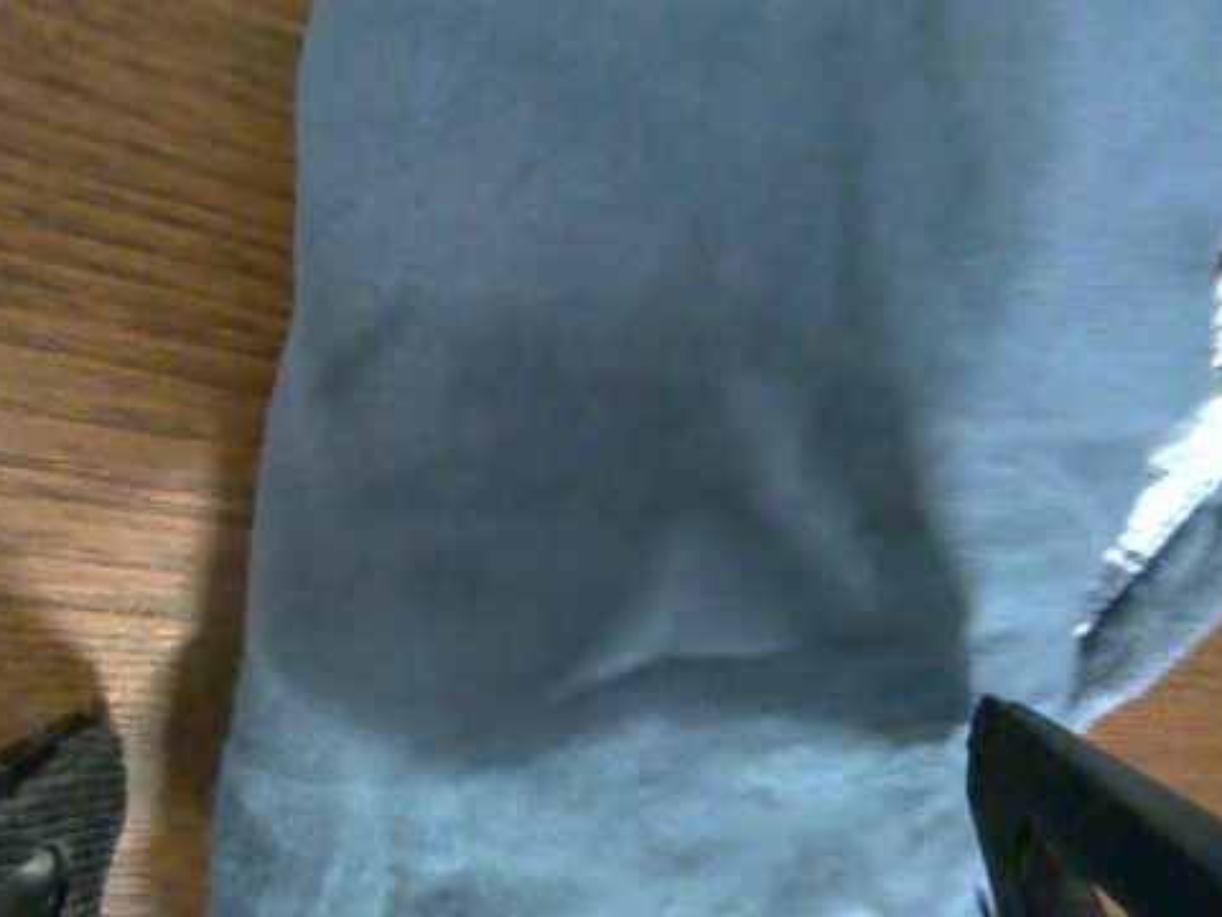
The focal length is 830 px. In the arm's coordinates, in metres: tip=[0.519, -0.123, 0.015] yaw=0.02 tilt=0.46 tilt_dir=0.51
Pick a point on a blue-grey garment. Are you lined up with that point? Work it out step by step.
Blue-grey garment: pixel (719, 383)
Going straight down, the gripper lands at: (474, 712)
Error right in the image ≈ 0.033 m
Error up in the image ≈ 0.040 m
Image right, in the arm's axes = (cos(yaw), sin(yaw)) = (cos(0.02), sin(0.02)) = (1.000, 0.020)
Image up, in the arm's axes = (-sin(yaw), cos(yaw)) = (-0.020, 1.000)
Move = error right × image right + error up × image up = 0.033 × (1.000, 0.020) + 0.040 × (-0.020, 1.000) = (0.032, 0.041) m
Target = tip + move = (0.519, -0.123) + (0.032, 0.041) = (0.551, -0.082) m
Distance to move = √(0.032² + 0.041²) = 0.052 m
Lined up (within 0.02 m)? 0.052 ≥ 0.02, so no
